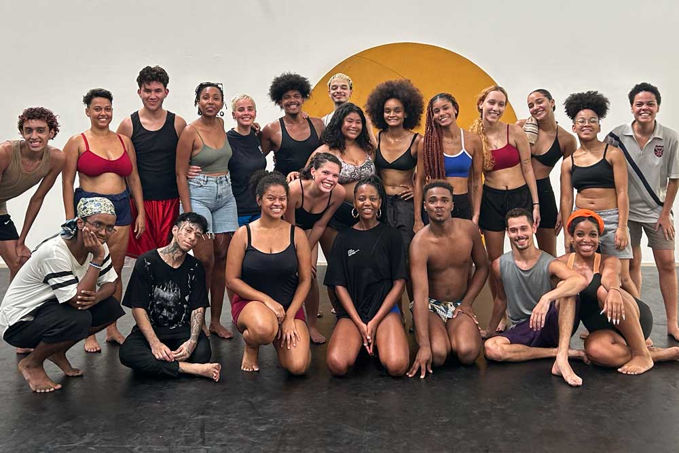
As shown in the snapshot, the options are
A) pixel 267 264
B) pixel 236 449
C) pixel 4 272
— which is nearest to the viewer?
pixel 236 449

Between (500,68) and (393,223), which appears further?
(500,68)

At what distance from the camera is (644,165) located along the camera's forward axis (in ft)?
12.6

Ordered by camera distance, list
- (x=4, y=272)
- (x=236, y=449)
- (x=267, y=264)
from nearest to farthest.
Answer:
(x=236, y=449), (x=267, y=264), (x=4, y=272)

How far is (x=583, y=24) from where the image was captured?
20.4ft

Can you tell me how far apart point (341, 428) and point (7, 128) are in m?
5.91

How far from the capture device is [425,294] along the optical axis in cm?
339

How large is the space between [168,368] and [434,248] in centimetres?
159

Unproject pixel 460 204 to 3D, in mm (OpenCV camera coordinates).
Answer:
(750, -135, 3842)

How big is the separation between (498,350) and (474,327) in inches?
7.2

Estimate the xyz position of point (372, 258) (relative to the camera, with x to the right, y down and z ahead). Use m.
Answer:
(0.18, 0.18, 3.46)

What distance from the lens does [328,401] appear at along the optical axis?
9.46 feet

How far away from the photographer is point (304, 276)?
342 cm

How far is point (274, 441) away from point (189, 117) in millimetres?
4861

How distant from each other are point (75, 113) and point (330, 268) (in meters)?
4.54

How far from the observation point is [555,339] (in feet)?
11.1

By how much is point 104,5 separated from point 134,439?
17.9 ft

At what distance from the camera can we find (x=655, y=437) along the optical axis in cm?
247

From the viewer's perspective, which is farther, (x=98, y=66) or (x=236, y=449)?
(x=98, y=66)

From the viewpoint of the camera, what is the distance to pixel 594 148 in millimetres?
3803

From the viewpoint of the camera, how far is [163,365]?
3.18 metres

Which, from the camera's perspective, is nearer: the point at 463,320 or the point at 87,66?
the point at 463,320

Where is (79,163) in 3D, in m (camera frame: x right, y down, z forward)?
(-1.51, -0.37, 3.59)
